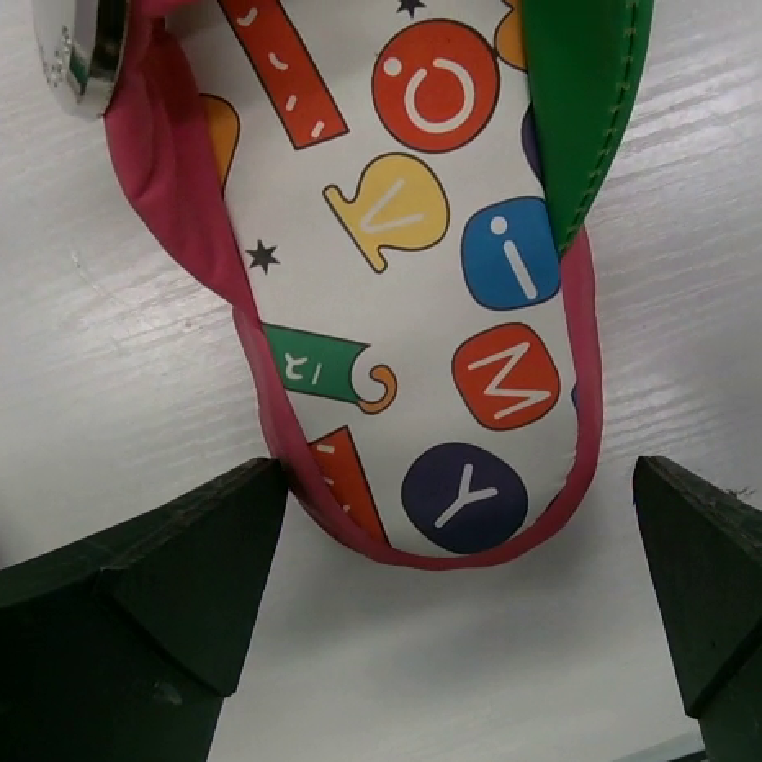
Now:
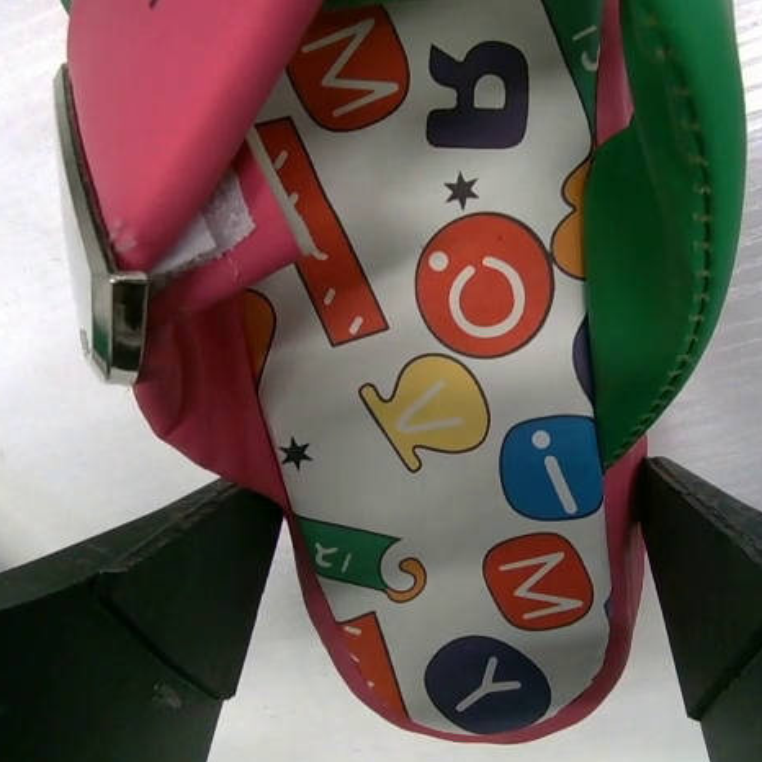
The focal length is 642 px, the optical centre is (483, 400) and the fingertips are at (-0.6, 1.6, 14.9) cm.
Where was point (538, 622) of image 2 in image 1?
[509, 420]
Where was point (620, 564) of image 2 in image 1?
[582, 346]
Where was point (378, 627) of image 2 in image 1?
[352, 443]
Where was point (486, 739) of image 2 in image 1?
[469, 562]
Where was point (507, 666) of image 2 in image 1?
[483, 472]
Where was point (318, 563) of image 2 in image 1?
[287, 376]
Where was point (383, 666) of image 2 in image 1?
[359, 486]
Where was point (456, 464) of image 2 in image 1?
[420, 261]
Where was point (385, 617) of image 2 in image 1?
[358, 431]
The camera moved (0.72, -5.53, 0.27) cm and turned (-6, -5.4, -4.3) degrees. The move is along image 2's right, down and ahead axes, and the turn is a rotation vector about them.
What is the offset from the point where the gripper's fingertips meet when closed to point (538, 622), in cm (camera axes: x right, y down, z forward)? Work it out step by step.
Same point in image 1: (509, 420)
Lens distortion: small
Without the rotation = (509, 420) rotated by (6, 5.4, 4.3) degrees = (571, 357)
Parallax in y = 357 − 622 = -265 px
Pixels from centre = 357 − 400 = -43 px
Depth = (focal length × move down − pixels from centre × move ahead) / parallax = (642 × (-5.53) − (-43) × 0.27) / (-265) = (-3550.26 − (-11.61)) / (-265) = -3538.65 / (-265) = 13.4 cm
Right of the camera = (x − centre x) × depth / focal length = (538 − 483) × 13.4 / 642 = 1.1 cm
Down from the camera = (y − centre y) × depth / focal length = (622 − 400) × 13.4 / 642 = 4.6 cm
Offset = (right, down, depth) − fingertips = (1.1, 4.6, 13.4) − (-0.6, 1.6, 14.9) = (1.7, 3.0, -1.5) cm
Between the fingers? maybe
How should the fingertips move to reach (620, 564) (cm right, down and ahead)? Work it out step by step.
Same point in image 1: (582, 346)
Lens distortion: small
Without the rotation = (582, 346) rotated by (6, 5.4, 4.3) degrees = (653, 286)
Parallax in y = 286 − 564 = -278 px
Pixels from centre = 286 − 400 = -114 px
Depth = (focal length × move down − pixels from centre × move ahead) / parallax = (642 × (-5.53) − (-114) × 0.27) / (-278) = (-3550.26 − (-30.78)) / (-278) = -3519.48 / (-278) = 12.7 cm
Right of the camera = (x − centre x) × depth / focal length = (620 − 483) × 12.7 / 642 = 2.7 cm
Down from the camera = (y − centre y) × depth / focal length = (564 − 400) × 12.7 / 642 = 3.2 cm
Offset = (right, down, depth) − fingertips = (2.7, 3.2, 12.7) − (-0.6, 1.6, 14.9) = (3.3, 1.6, -2.2) cm
Between the fingers? maybe
